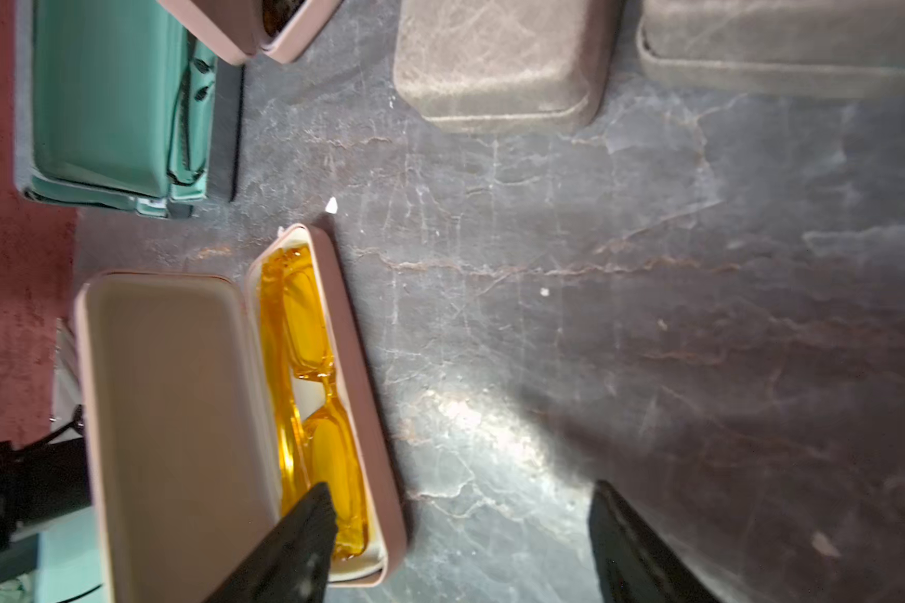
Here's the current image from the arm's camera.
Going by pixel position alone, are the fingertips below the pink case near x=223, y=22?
Yes.
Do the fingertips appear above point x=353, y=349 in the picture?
No.
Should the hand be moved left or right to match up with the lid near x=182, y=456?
Left.
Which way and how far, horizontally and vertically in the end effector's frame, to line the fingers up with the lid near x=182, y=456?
132 millimeters to the left and 46 millimeters down.
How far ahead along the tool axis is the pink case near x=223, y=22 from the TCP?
Around 155 millimeters.
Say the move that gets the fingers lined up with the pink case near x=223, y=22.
121 millimeters to the left and 129 millimeters up.
